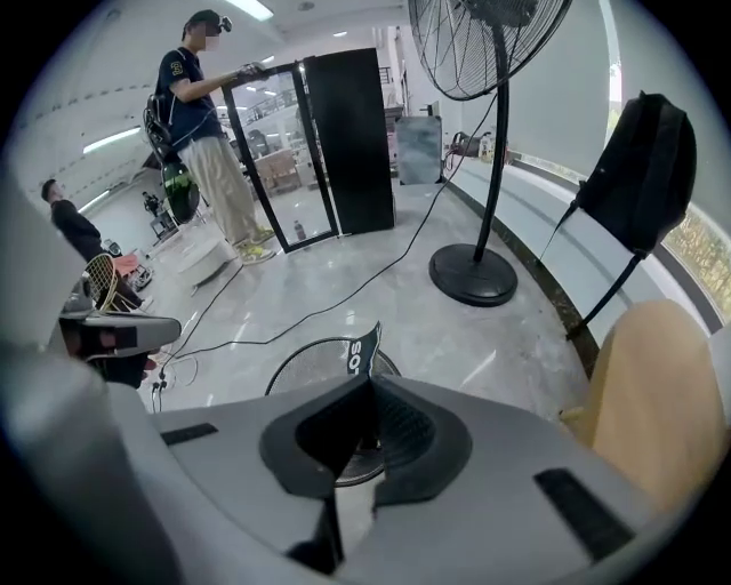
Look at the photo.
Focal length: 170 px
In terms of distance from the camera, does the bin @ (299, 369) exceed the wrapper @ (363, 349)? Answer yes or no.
yes
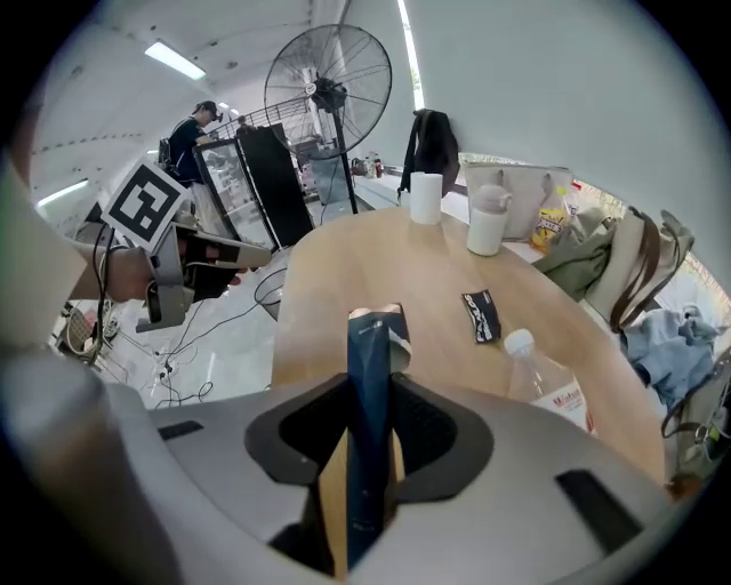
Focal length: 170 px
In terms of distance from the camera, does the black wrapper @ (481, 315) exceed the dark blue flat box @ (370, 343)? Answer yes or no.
yes
